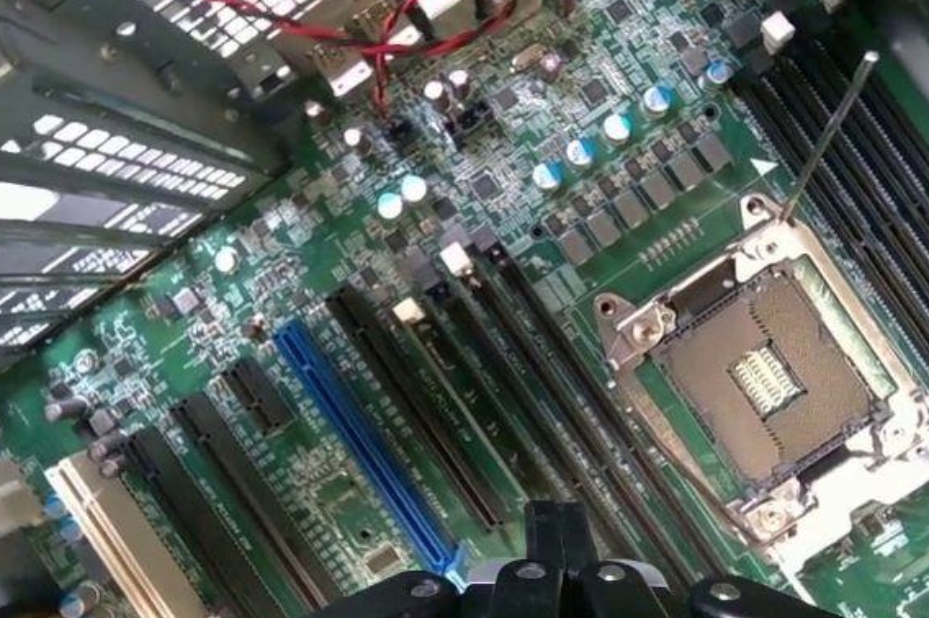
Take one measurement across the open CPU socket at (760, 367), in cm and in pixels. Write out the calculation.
Physical span: about 8.8 cm
Opposite edges: (694, 271), (860, 512)
Span in the image = sqrt((860 - 694)^2 + (512 - 271)^2) = 293 px
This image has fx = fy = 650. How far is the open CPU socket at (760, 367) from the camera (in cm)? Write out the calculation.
Distance from the camera = focal length * physical span / span in the image = 650 * 8.8 / 293 = 19.5 cm
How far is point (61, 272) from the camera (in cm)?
17.9
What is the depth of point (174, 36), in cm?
15.2
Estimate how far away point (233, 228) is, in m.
0.21
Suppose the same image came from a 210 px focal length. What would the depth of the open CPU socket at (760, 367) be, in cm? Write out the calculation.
Distance from the camera = focal length * physical span / span in the image = 210 * 8.8 / 293 = 6.3 cm
